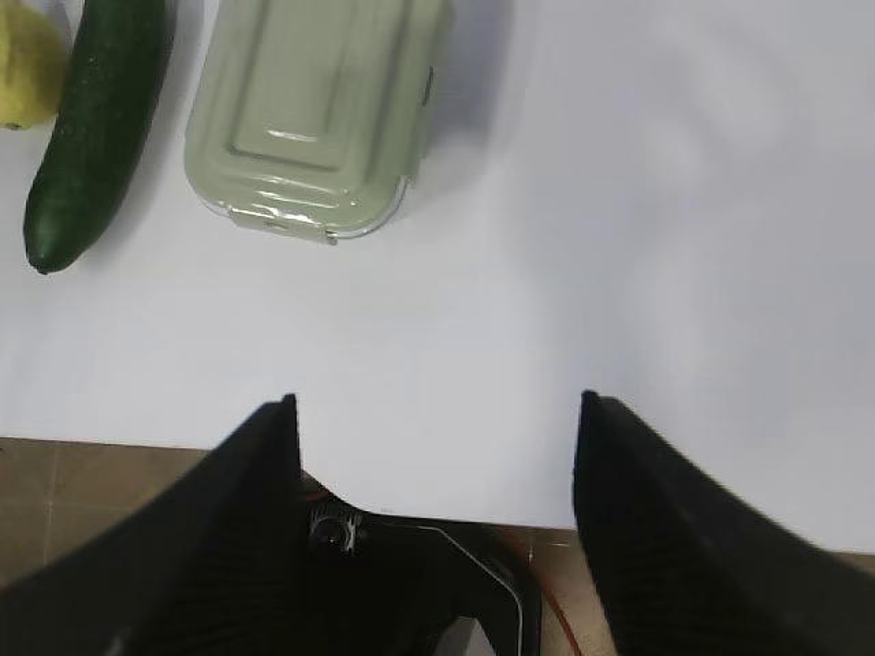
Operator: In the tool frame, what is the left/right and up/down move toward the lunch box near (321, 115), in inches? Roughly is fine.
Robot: left by 2 inches, up by 1 inch
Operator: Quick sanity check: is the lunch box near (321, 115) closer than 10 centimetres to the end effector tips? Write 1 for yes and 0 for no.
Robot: 0
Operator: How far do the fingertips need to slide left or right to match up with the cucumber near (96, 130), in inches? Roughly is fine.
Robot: left by 6 inches
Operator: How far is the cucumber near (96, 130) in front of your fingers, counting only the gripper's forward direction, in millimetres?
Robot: 241 millimetres
